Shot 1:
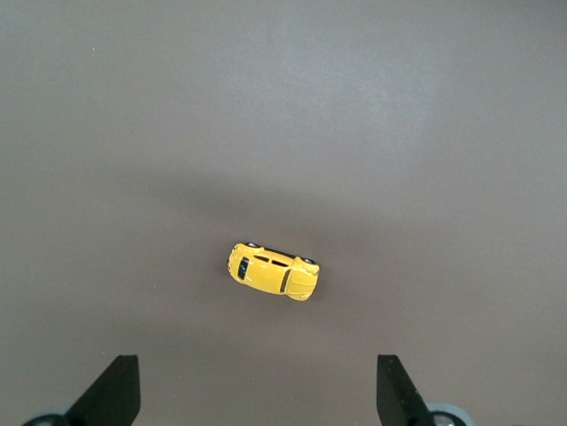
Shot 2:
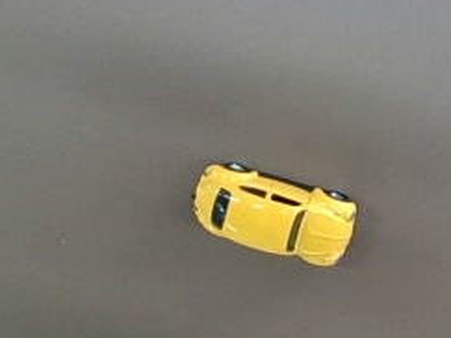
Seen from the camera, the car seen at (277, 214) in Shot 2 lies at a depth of 45.2 centimeters.
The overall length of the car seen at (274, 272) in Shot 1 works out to 10.4 centimeters.
